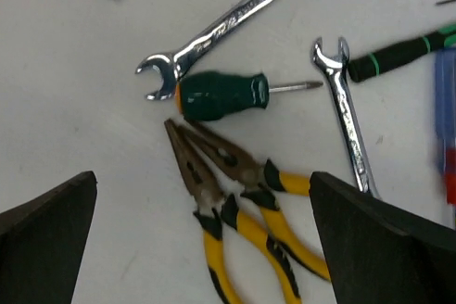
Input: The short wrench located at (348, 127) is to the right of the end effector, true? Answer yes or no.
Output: Yes
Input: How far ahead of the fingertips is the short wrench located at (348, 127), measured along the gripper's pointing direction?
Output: 83 millimeters
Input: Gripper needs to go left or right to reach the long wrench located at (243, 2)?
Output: Right
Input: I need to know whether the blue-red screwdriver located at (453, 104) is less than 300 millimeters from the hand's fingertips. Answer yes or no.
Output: Yes
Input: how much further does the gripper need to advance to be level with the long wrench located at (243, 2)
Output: 148 millimeters
